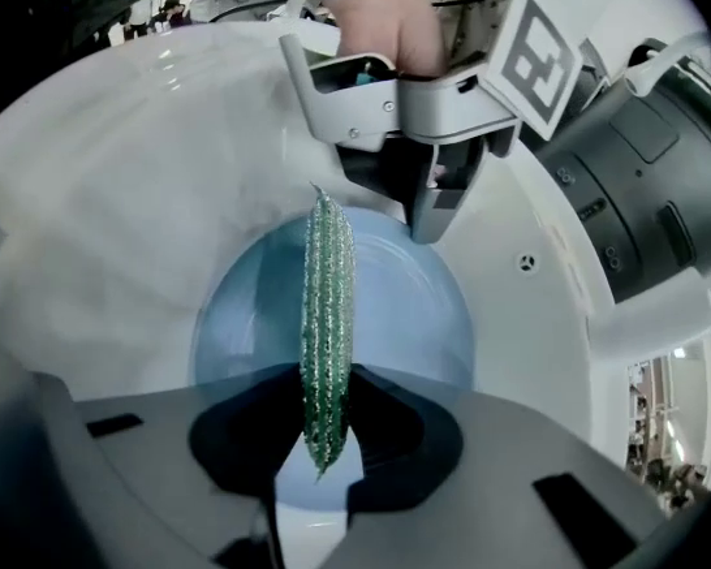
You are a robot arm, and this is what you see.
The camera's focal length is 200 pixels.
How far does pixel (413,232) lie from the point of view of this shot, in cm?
17.3 cm
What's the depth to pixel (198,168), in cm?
12.5 cm
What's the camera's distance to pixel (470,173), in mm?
102 mm
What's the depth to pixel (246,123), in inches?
5.7 in
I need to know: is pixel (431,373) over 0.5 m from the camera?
no
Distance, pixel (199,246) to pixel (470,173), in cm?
19.6 cm
